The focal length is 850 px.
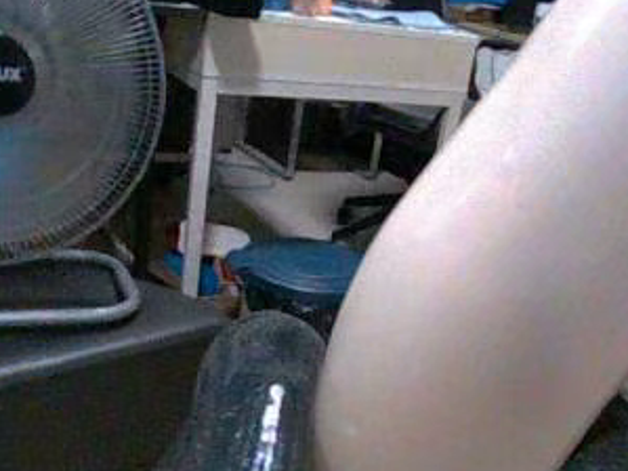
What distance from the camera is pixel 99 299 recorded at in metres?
1.02

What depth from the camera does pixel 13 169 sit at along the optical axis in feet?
3.03

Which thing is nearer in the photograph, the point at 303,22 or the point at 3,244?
the point at 3,244

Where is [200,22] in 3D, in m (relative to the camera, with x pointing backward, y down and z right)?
(-1.196, -0.291, -0.155)

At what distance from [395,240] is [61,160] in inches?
36.48

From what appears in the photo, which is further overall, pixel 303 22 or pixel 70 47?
pixel 303 22

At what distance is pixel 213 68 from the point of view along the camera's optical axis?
47.81 inches

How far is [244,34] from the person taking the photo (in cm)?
121.6

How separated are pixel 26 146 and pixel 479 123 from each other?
3.008 feet

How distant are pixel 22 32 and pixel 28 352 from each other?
1.099 feet

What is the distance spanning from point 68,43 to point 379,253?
0.93 meters

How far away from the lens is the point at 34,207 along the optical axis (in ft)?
3.10

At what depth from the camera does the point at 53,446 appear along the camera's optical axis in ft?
3.06

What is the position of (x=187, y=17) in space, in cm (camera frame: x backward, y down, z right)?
(-123.8, -30.7, -17.9)

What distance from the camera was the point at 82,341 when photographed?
37.18 inches

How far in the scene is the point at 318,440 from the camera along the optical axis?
0.07 meters

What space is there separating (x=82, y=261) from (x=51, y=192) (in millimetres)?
174

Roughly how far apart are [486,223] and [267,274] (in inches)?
45.12

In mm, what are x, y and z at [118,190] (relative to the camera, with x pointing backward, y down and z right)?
(-1001, -52, -227)

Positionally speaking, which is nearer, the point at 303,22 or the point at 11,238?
the point at 11,238

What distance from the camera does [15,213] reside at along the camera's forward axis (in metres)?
0.93
